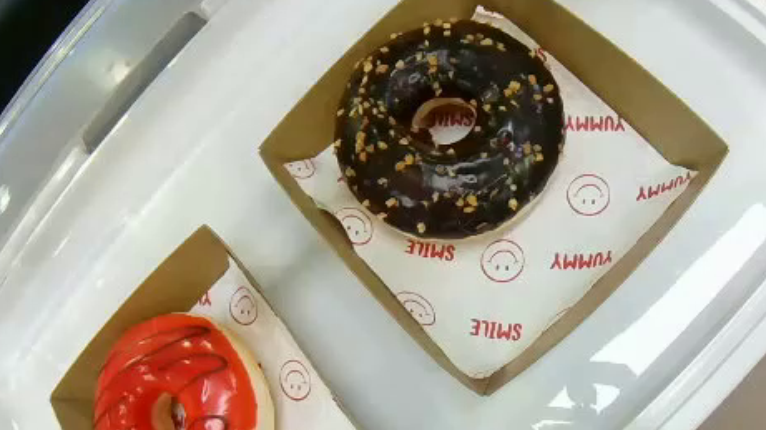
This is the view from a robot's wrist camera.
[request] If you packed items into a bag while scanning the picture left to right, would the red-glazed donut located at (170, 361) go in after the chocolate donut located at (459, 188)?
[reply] No
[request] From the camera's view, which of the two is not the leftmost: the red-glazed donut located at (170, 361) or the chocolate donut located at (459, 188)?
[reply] The chocolate donut
